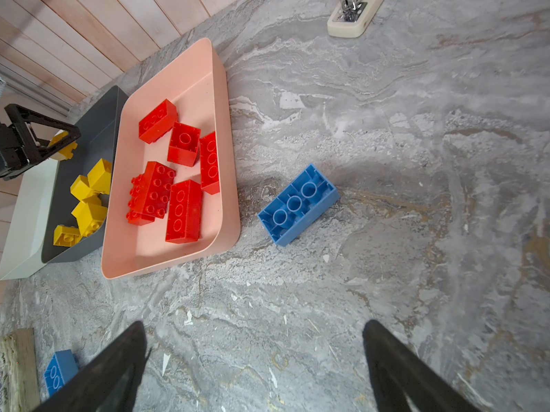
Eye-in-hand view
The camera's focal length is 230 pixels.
Question: If the blue lego at x=309, y=195 and the yellow lego at x=99, y=175 are sorted by x with reverse=False, which ends up last, the blue lego at x=309, y=195 or the yellow lego at x=99, y=175?
Answer: The blue lego.

Question: Suppose someone at the camera is told the blue lego at x=309, y=195 is rightward of the yellow lego at x=99, y=175. Were they told the truth?
Answer: Yes.

